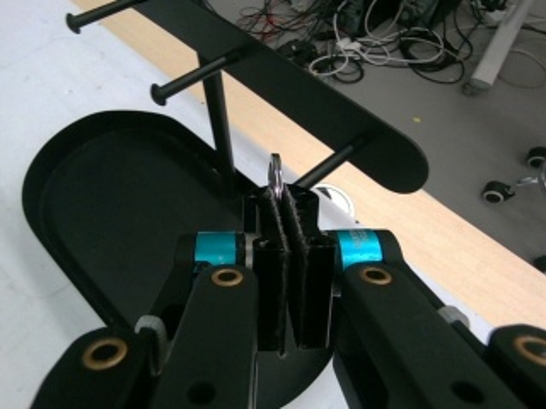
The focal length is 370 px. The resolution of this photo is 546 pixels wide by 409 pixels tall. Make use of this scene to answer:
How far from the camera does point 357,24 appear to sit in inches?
57.10

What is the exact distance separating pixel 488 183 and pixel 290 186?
4.263 feet

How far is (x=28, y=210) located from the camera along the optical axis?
287mm

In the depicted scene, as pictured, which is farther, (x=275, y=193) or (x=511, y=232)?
(x=511, y=232)

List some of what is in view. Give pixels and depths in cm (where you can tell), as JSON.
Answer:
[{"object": "small metal ring", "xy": [273, 174]}, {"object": "peg rack", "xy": [287, 84], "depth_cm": 14.7}]

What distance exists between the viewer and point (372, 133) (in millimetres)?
132

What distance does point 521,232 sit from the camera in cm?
117.1

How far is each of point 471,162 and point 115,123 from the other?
1.25 meters

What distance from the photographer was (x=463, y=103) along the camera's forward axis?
1422 millimetres

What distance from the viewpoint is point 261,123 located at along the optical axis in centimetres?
38.6

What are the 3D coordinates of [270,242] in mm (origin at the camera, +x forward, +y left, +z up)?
(86, 1, -9)

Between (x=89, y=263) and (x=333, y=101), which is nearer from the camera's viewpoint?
(x=333, y=101)

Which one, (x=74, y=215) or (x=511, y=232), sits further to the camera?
(x=511, y=232)

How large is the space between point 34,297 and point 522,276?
40.8 cm

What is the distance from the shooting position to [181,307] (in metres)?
0.07

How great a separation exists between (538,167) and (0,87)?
4.871ft

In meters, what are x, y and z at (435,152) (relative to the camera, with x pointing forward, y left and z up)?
(1.301, -0.544, 0.175)

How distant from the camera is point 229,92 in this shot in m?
0.40
